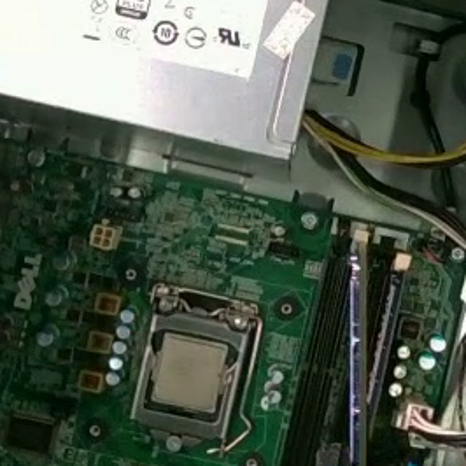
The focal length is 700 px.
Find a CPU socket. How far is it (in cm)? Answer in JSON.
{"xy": [204, 335], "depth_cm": 32.2}
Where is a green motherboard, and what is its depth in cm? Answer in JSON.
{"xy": [146, 312], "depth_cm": 32.4}
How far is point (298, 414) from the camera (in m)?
0.323
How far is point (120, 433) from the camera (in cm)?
32.4
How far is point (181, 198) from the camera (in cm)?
32.7
